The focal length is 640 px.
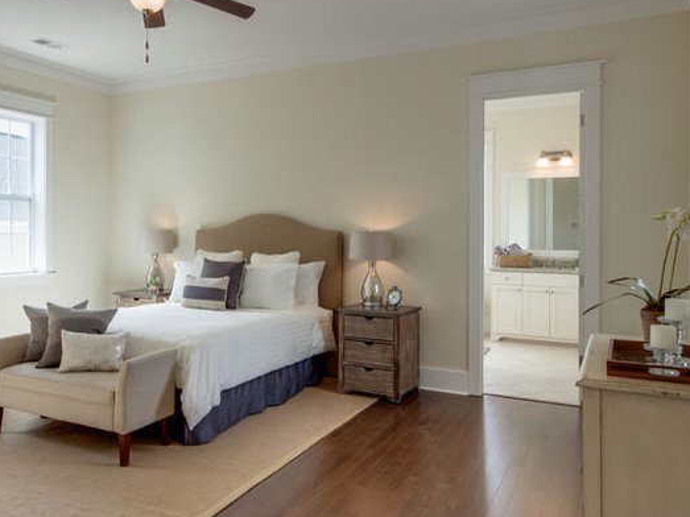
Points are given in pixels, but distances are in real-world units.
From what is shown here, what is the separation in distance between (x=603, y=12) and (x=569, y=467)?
313 cm

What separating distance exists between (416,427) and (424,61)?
2897mm

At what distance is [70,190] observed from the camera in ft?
20.4

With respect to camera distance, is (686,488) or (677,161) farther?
(677,161)

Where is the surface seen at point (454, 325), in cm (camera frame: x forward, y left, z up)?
(526, -84, -52)

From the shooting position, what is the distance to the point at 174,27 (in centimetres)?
487

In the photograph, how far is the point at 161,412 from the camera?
12.0 feet

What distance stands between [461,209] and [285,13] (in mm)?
2028

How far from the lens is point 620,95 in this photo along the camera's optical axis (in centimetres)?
475

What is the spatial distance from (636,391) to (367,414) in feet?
8.95

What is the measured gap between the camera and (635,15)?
4.67 meters

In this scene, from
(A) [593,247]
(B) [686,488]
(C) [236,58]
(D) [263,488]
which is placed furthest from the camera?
(C) [236,58]

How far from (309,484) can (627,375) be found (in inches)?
69.2

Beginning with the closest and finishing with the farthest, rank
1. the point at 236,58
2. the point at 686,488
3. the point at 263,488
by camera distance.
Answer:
the point at 686,488 < the point at 263,488 < the point at 236,58

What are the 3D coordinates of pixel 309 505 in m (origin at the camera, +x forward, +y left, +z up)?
(3.08, 0.18, -1.16)

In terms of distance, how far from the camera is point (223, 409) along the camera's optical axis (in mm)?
4034

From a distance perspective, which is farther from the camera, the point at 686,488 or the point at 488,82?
the point at 488,82

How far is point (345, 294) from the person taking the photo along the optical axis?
5.62 metres

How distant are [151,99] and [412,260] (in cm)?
326

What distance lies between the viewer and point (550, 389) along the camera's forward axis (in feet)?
17.8

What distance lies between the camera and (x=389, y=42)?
535 centimetres

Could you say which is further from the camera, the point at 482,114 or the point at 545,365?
the point at 545,365

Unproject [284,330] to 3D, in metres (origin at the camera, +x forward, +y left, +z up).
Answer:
(4.72, 0.47, -0.52)
